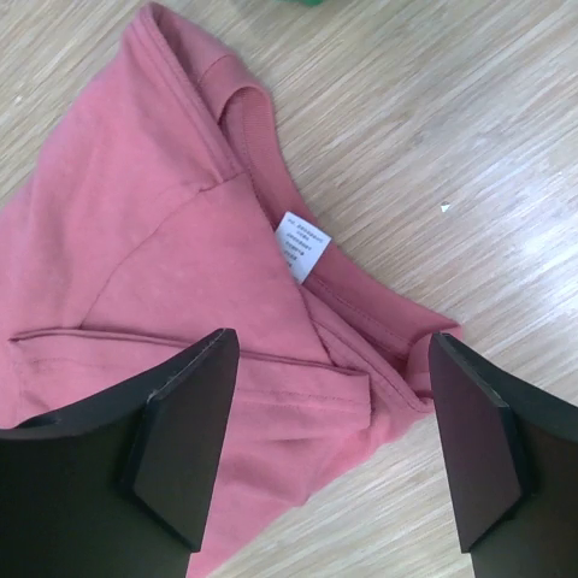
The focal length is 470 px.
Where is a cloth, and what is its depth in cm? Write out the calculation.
Location: (133, 247)
Endpoints: (23, 189), (378, 445)
Apparent size = sqrt((378 - 23)^2 + (445 - 189)^2) = 438 px
Real size ≈ 24.0 cm
Depth = focal length * real size / apparent size = 470 * 24.0 / 438 = 25.8 cm
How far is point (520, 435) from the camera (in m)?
0.08
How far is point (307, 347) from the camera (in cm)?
23.8
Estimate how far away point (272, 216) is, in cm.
24.1
